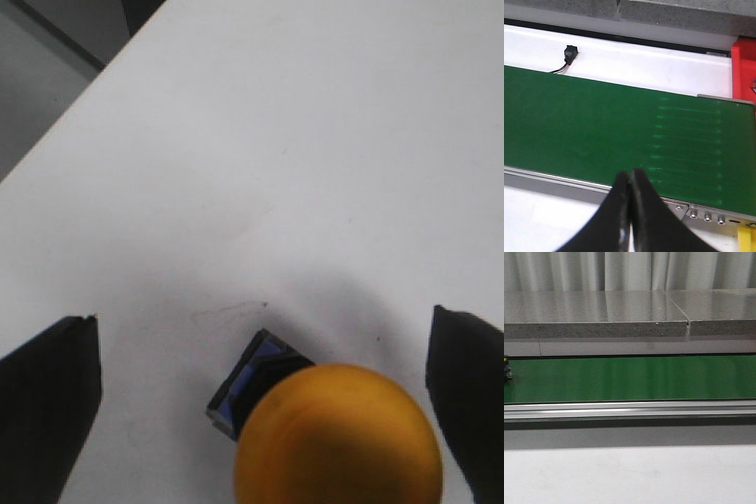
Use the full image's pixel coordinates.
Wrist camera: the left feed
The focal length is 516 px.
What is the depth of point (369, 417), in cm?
9.6
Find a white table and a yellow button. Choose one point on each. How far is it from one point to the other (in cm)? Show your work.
White table: at (349, 157), depth ≈ 18.5 cm
Yellow button: at (338, 442), depth ≈ 9.4 cm
Gap across the image ≈ 6.6 cm
Depth gap = 18.5 − 9.4 = 9.1 cm
Distance = √(gap across the image² + depth gap²) = √(6.6² + 9.1²) = 11.2 cm
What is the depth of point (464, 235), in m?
0.186
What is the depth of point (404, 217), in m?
0.184
